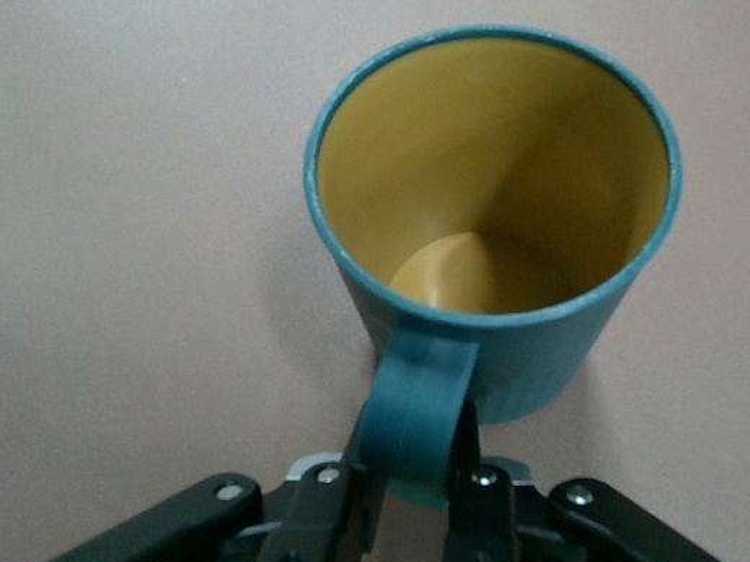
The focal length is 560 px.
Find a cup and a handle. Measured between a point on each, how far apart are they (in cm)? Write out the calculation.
Cup: pixel (493, 166), depth ≈ 18.3 cm
Handle: pixel (416, 399), depth ≈ 11.3 cm
Difference across the image ≈ 6.0 cm
Depth difference = 18.3 - 11.3 = 7.0 cm
Distance = √(difference across the image² + depth difference²) = √(6.0² + 7.0²) = 9.2 cm
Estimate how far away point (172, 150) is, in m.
0.242
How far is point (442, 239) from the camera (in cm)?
21.5
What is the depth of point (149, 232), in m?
0.220
